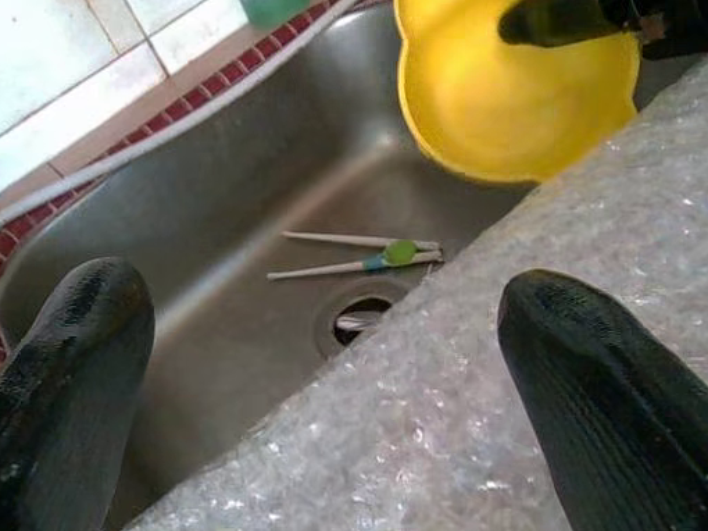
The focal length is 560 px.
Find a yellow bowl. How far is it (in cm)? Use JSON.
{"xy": [499, 110], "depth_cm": 29.7}
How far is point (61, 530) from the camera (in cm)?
6.7
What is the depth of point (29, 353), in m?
0.070
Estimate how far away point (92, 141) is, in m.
0.474
